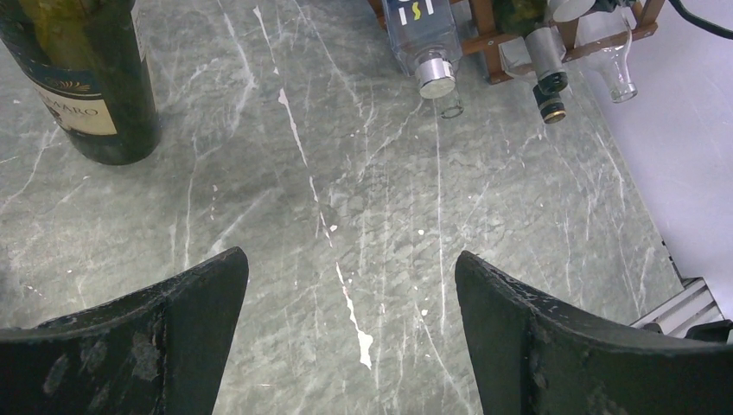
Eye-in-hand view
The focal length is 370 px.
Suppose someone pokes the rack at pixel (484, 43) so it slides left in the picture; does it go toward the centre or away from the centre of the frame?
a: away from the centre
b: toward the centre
b
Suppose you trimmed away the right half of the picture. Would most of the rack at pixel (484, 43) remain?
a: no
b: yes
a
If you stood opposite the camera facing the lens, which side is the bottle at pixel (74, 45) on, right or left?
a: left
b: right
b
